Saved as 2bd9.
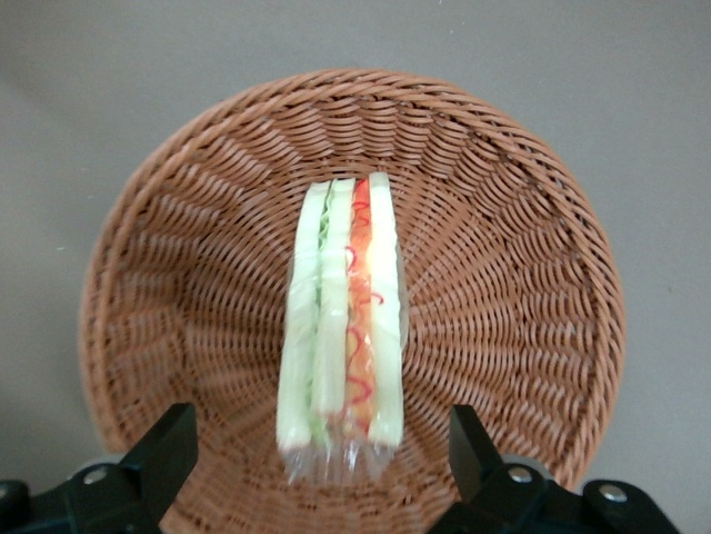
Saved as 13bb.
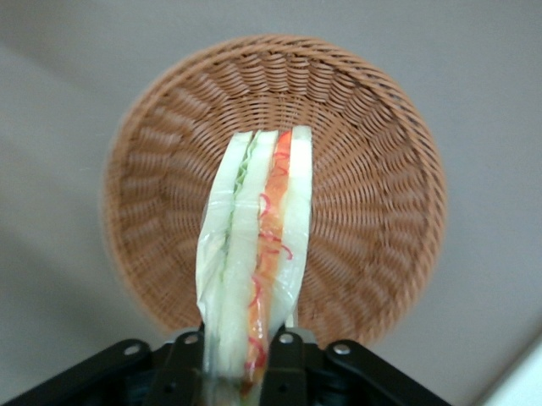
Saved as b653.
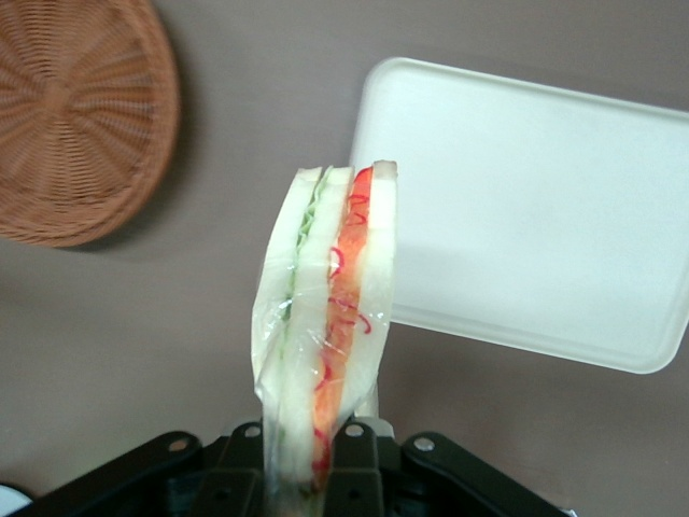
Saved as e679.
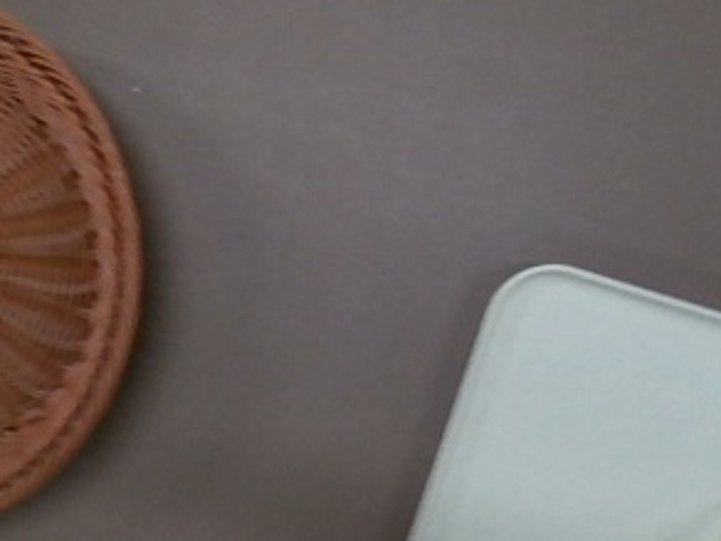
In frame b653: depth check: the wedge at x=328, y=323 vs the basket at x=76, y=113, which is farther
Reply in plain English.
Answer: Of the wedge at x=328, y=323 and the basket at x=76, y=113, the one with the larger depth is the basket.
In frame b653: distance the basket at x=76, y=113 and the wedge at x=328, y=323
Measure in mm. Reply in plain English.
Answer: Taking depth into account, the basket at x=76, y=113 and the wedge at x=328, y=323 are 448 mm apart.
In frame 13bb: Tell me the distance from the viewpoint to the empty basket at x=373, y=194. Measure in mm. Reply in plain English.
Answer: The distance between the camera and the empty basket at x=373, y=194 comes out to 316 mm.
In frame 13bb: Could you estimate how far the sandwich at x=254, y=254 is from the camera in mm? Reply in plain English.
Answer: The sandwich at x=254, y=254 has a depth from the camera of 134 mm.
